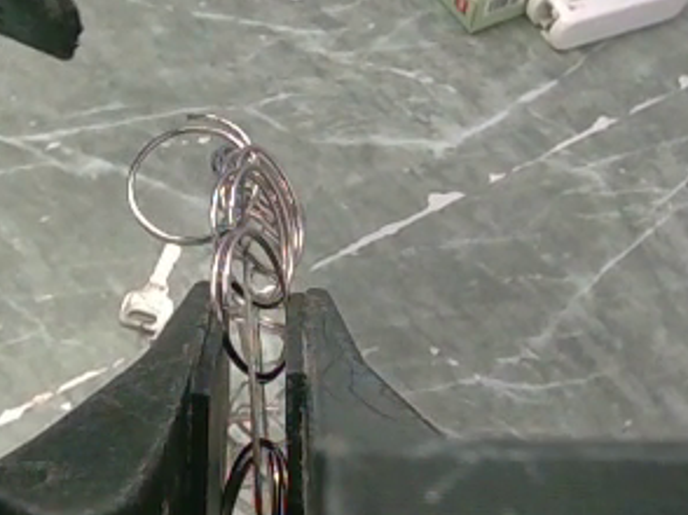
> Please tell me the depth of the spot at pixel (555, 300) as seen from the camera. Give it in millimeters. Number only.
481
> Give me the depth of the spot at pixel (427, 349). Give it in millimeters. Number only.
458
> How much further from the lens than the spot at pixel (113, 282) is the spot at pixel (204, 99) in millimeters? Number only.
70
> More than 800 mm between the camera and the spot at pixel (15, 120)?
No.
